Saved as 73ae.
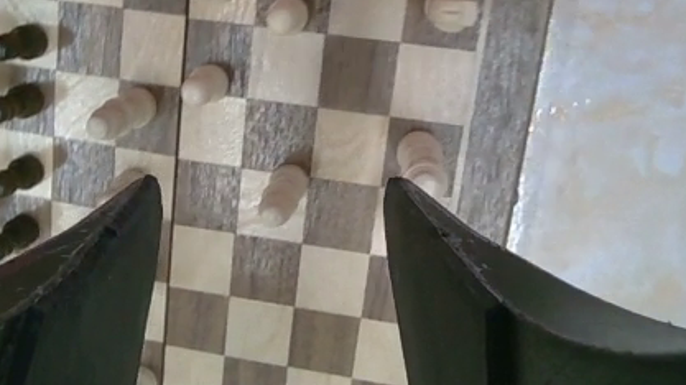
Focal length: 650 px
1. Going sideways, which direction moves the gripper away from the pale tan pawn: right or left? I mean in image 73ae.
right
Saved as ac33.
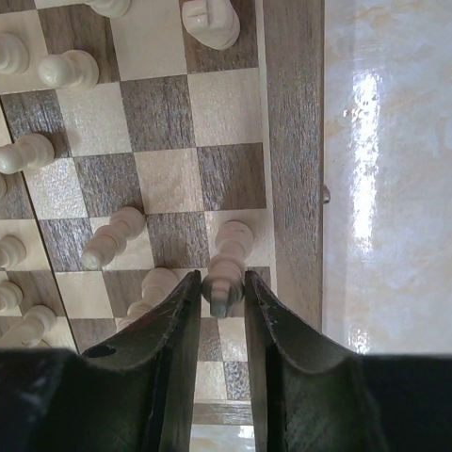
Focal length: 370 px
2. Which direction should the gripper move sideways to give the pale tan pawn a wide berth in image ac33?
right
